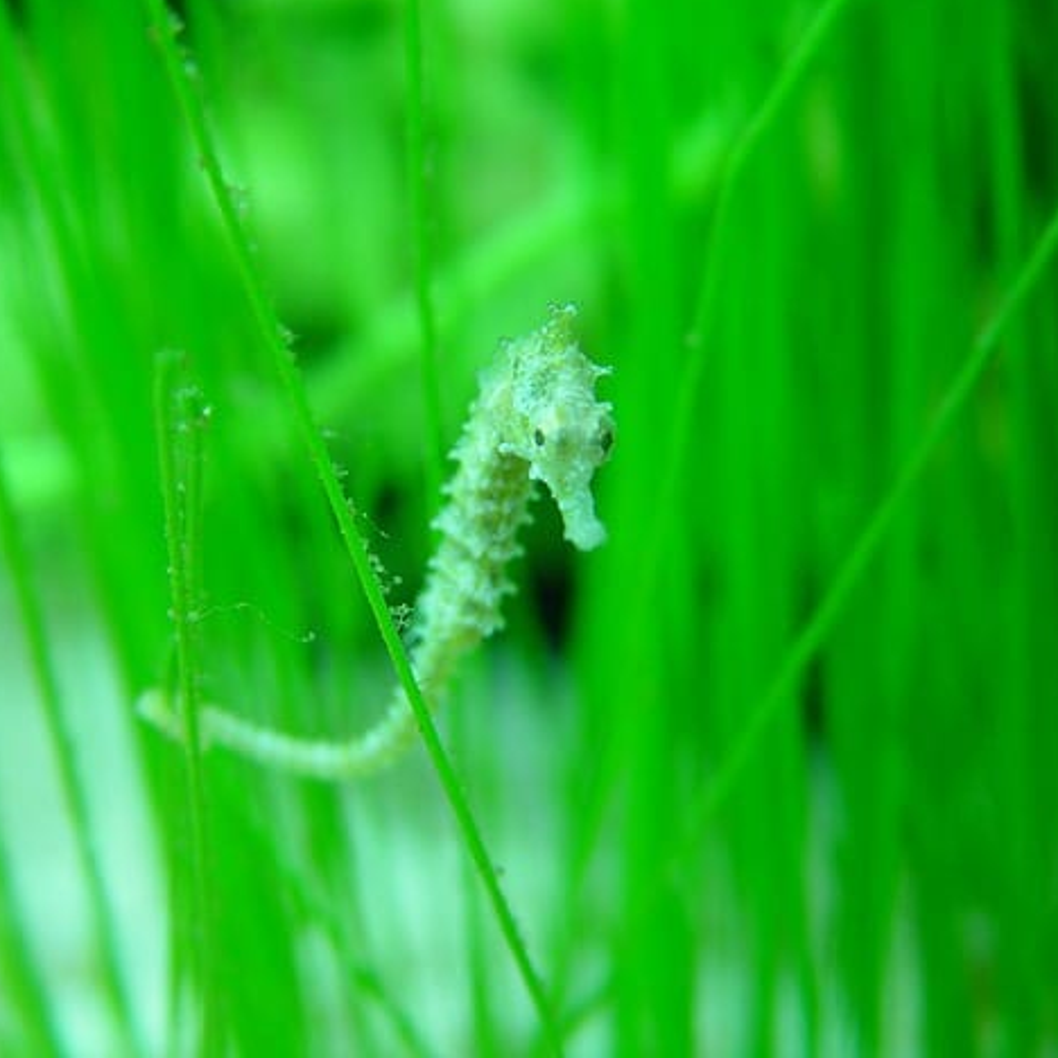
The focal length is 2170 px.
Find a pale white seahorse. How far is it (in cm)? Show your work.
Pixel: (471, 545)
Endpoints: (295, 772), (593, 365)
Size in the image = sqrt((593 - 295)**2 + (772 - 365)**2) = 504 px
True size ~ 2.1 cm
Depth = focal length * true size / size in the image = 2170 * 2.1 / 504 = 9.0 cm
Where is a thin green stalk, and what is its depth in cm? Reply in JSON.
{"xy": [903, 484], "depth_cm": 9.7}
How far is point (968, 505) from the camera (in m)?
0.129
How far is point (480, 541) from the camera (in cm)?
9.2
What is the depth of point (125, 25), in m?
0.115
